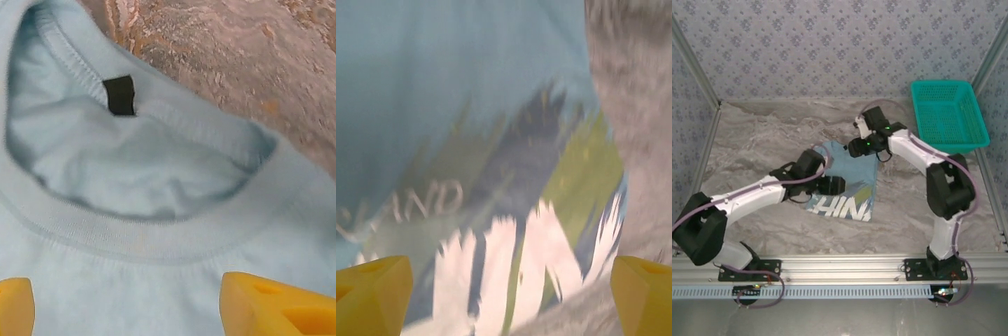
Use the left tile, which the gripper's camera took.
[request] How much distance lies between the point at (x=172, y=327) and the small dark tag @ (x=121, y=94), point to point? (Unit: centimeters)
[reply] 10.9 cm
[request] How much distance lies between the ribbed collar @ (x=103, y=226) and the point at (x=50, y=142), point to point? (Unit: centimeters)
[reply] 4.8 cm
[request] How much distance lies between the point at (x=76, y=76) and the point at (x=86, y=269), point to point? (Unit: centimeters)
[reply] 9.4 cm
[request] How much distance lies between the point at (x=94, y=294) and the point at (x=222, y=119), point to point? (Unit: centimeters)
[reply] 10.1 cm
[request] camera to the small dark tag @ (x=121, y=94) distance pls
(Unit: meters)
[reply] 0.162 m
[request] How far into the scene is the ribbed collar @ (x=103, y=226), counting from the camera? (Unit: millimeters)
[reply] 161 mm
